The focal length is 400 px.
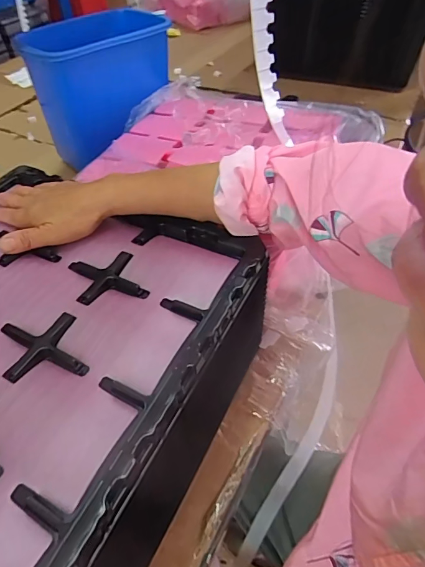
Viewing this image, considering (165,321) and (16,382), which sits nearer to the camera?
(16,382)

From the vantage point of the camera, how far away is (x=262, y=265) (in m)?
0.363

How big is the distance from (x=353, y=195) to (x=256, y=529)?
1.572 ft

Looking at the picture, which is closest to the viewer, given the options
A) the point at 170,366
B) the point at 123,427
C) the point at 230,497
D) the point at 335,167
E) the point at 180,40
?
the point at 123,427

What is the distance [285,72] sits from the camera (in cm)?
94.2

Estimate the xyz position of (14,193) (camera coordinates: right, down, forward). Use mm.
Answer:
(-227, -103, 430)

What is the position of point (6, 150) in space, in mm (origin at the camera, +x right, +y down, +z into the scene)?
(-452, -292, 816)

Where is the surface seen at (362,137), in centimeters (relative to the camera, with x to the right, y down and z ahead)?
(24.4, -24.1, 65.3)

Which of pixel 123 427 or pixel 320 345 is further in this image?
pixel 320 345

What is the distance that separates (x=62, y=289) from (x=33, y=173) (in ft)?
0.669

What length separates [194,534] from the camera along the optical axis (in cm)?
35.3

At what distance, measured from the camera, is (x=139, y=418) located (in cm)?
27.1

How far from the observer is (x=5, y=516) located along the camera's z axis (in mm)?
231

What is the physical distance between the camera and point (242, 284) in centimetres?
34.5

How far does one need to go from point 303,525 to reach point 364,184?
434 millimetres

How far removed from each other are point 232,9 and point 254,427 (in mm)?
1408

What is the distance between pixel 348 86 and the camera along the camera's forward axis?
3.114 ft

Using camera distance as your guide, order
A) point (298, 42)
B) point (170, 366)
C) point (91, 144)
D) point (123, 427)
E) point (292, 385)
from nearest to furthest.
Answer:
point (123, 427) < point (170, 366) < point (292, 385) < point (91, 144) < point (298, 42)

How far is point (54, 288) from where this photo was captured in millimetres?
348

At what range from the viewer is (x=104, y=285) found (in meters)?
0.346

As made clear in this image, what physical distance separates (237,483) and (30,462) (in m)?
0.198

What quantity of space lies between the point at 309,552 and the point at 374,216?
32.5 centimetres

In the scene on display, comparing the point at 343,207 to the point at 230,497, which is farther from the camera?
the point at 230,497
